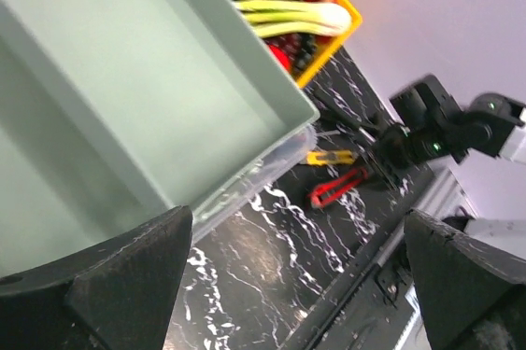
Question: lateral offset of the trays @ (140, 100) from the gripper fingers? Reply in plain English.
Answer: Taken left-right from the claw, the trays @ (140, 100) is located 125 mm to the left.

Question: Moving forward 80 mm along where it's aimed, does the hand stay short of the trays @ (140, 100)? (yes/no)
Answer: yes

